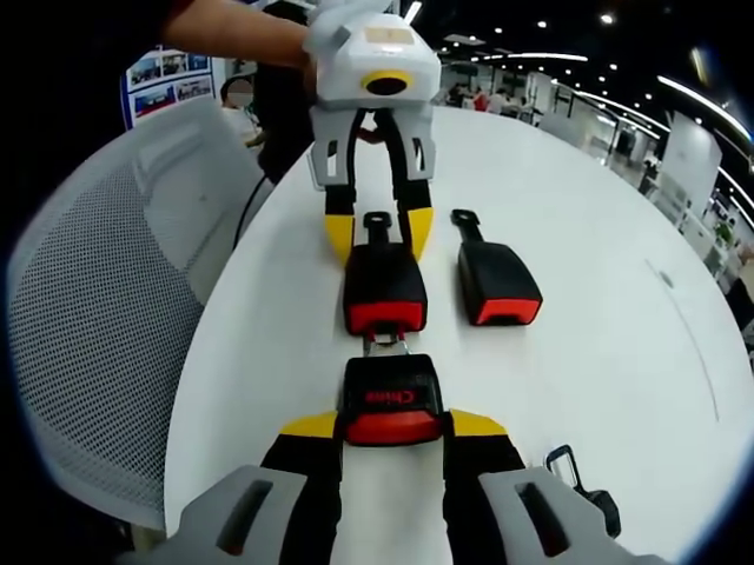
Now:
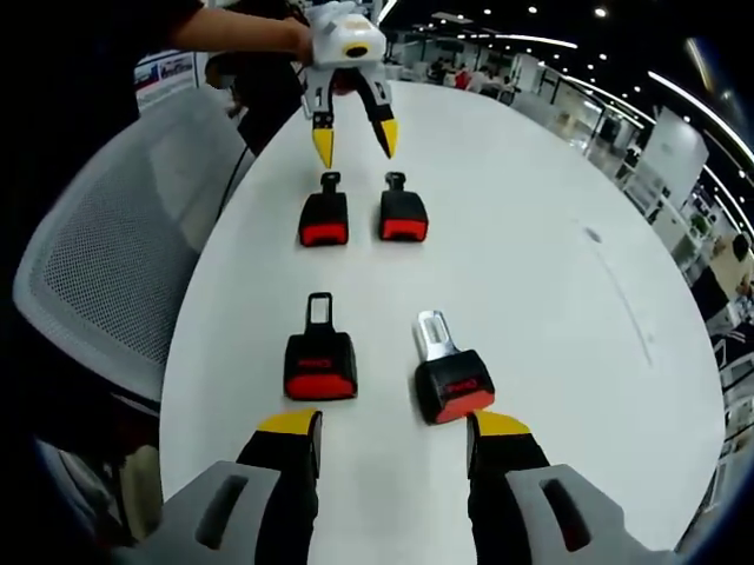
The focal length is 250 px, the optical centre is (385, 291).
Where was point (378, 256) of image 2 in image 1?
[471, 346]
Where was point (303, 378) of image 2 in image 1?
moved
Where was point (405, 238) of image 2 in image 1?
[506, 321]
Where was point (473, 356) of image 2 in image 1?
[605, 494]
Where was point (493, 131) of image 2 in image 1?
[539, 156]
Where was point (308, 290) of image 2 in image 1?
hidden
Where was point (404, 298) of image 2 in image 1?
[515, 419]
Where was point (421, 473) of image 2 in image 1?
out of view
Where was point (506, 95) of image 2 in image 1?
[525, 117]
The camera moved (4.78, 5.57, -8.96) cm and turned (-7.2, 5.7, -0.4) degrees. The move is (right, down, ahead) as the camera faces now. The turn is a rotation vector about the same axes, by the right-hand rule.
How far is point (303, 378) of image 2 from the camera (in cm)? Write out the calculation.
Same point in image 1: it moved, so can't triangulate
Depth ~ 15.4 cm
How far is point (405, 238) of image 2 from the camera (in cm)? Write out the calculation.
Same point in image 1: (506, 321)
Lens distortion: too large to triangulate
Depth ~ 26.4 cm
